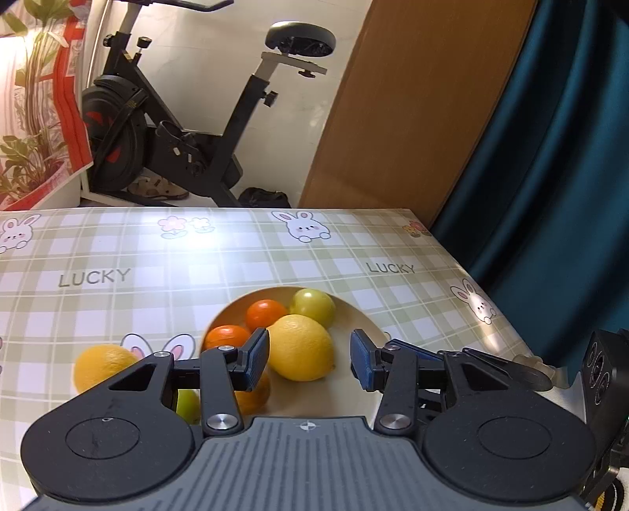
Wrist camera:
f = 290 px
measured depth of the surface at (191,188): 987 millimeters
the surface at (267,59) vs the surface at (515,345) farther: the surface at (267,59)
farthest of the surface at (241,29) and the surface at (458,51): the surface at (241,29)
